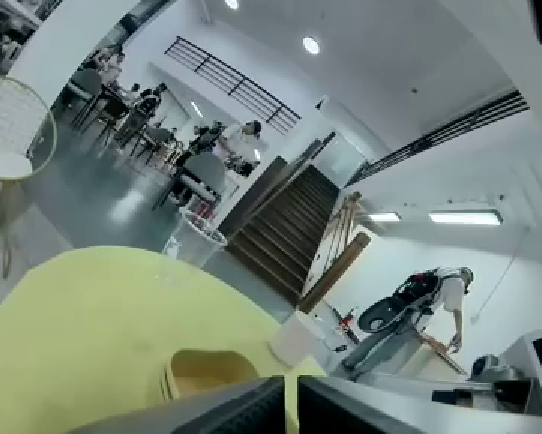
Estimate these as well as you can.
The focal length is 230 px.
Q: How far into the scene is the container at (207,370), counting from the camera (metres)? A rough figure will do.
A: 0.20 m
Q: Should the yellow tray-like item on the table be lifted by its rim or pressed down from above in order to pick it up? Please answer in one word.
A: Rim
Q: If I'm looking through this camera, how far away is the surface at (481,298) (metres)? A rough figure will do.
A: 1.76 m
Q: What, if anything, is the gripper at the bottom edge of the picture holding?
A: Nothing
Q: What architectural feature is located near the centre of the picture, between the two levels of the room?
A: A dark staircase
